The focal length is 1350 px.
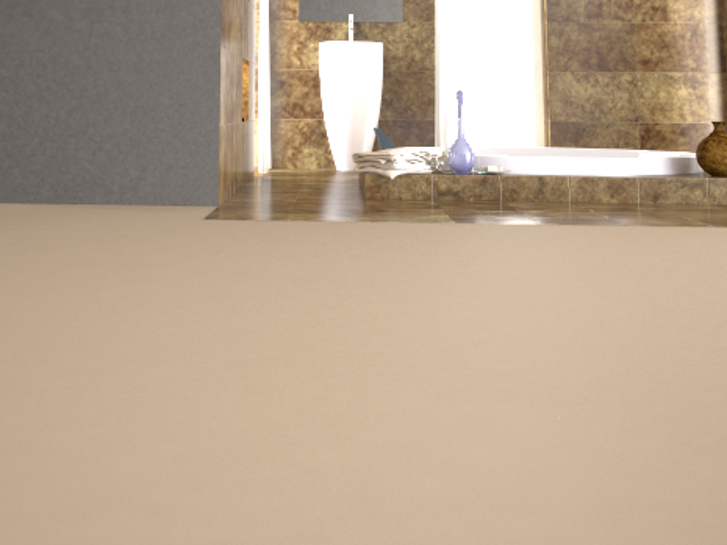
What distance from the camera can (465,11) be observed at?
994 centimetres

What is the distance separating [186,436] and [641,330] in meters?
1.31

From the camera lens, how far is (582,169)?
7042 mm

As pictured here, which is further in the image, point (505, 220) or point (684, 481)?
point (505, 220)

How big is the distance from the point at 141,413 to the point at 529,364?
0.78m

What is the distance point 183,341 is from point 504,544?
1285 millimetres

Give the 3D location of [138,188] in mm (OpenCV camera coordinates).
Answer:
(-1018, -361, 6271)

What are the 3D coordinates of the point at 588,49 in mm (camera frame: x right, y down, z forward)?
(1655, -1588, 10022)

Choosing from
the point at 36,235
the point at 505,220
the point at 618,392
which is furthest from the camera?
the point at 505,220

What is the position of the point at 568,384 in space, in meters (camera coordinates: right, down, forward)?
(0.34, 0.17, 2.44)

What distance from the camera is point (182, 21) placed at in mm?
6187

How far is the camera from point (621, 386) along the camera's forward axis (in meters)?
2.44

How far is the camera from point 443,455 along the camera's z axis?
6.41ft

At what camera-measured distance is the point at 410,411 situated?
221 cm

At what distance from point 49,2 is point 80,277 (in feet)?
9.30

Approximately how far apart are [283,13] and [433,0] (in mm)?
1116

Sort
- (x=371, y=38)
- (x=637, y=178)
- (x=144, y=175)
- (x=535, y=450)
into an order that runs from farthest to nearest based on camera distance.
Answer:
(x=371, y=38)
(x=637, y=178)
(x=144, y=175)
(x=535, y=450)

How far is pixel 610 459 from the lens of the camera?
1956 millimetres

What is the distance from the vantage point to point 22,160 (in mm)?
6249

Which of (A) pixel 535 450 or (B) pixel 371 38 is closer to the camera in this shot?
(A) pixel 535 450

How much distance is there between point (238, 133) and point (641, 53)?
3856mm

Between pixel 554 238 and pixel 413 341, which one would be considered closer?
pixel 413 341

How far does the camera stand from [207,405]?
2.21 metres
